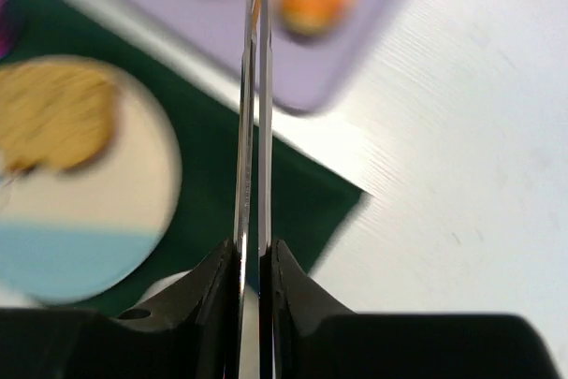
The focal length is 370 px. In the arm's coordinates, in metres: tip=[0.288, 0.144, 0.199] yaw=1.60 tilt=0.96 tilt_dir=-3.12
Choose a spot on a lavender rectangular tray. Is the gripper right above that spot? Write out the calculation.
Lavender rectangular tray: at (200, 9)
Spot straight below the gripper: (259, 240)
Gap right in the picture ~ -0.056 m
Gap up in the picture ~ 0.211 m
Picture right, in the arm's axes = (cos(yaw), sin(yaw)) = (cos(1.60), sin(1.60)) = (-0.029, 1.000)
Picture up, in the arm's axes = (-sin(yaw), cos(yaw)) = (-1.000, -0.029)
Move = gap right * picture right + gap up * picture up = -0.056 * (-0.029, 1.000) + 0.211 * (-1.000, -0.029) = (-0.209, -0.062) m
Target = tip + move = (0.288, 0.144) + (-0.209, -0.062) = (0.079, 0.082) m
Length of the move = sqrt((-0.209)**2 + (-0.062)**2) = 0.218 m
Lined up (within 0.02 m)? 0.218 >= 0.02, so no
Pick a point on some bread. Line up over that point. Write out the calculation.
Bread: at (47, 112)
Spot straight below the gripper: (259, 240)
Gap right in the picture ~ -0.174 m
Gap up in the picture ~ 0.103 m
Picture right, in the arm's axes = (cos(yaw), sin(yaw)) = (cos(1.60), sin(1.60)) = (-0.029, 1.000)
Picture up, in the arm's axes = (-sin(yaw), cos(yaw)) = (-1.000, -0.029)
Move = gap right * picture right + gap up * picture up = -0.174 * (-0.029, 1.000) + 0.103 * (-1.000, -0.029) = (-0.098, -0.177) m
Target = tip + move = (0.288, 0.144) + (-0.098, -0.177) = (0.190, -0.033) m
Length of the move = sqrt((-0.098)**2 + (-0.177)**2) = 0.202 m
Lined up to begin with (within 0.02 m)? 0.202 >= 0.02, so no
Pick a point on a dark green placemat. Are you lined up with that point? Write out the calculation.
Dark green placemat: at (313, 199)
Spot straight below the gripper: (259, 240)
Gap right in the picture ~ 0.045 m
Gap up in the picture ~ 0.035 m
Picture right, in the arm's axes = (cos(yaw), sin(yaw)) = (cos(1.60), sin(1.60)) = (-0.029, 1.000)
Picture up, in the arm's axes = (-sin(yaw), cos(yaw)) = (-1.000, -0.029)
Move = gap right * picture right + gap up * picture up = 0.045 * (-0.029, 1.000) + 0.035 * (-1.000, -0.029) = (-0.036, 0.044) m
Target = tip + move = (0.288, 0.144) + (-0.036, 0.044) = (0.252, 0.188) m
Length of the move = sqrt((-0.036)**2 + 0.044**2) = 0.057 m
Lined up (within 0.02 m)? 0.057 >= 0.02, so no
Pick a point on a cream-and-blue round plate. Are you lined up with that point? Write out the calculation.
Cream-and-blue round plate: at (55, 237)
Spot straight below the gripper: (259, 240)
Gap right in the picture ~ -0.180 m
Gap up in the picture ~ 0.001 m
Picture right, in the arm's axes = (cos(yaw), sin(yaw)) = (cos(1.60), sin(1.60)) = (-0.029, 1.000)
Picture up, in the arm's axes = (-sin(yaw), cos(yaw)) = (-1.000, -0.029)
Move = gap right * picture right + gap up * picture up = -0.180 * (-0.029, 1.000) + 0.001 * (-1.000, -0.029) = (0.004, -0.180) m
Target = tip + move = (0.288, 0.144) + (0.004, -0.180) = (0.292, -0.036) m
Length of the move = sqrt(0.004**2 + (-0.180)**2) = 0.180 m
Lined up (within 0.02 m)? 0.180 >= 0.02, so no
